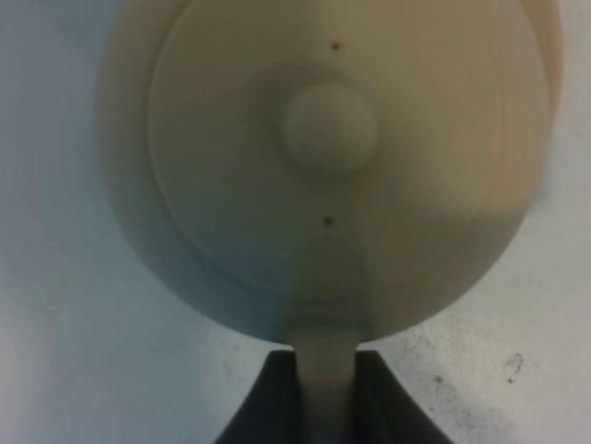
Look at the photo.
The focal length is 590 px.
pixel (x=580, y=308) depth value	7 in.
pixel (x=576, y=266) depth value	7 in.
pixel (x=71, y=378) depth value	7 in.
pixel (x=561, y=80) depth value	6 in.
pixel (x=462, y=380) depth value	7 in.
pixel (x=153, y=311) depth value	7 in.
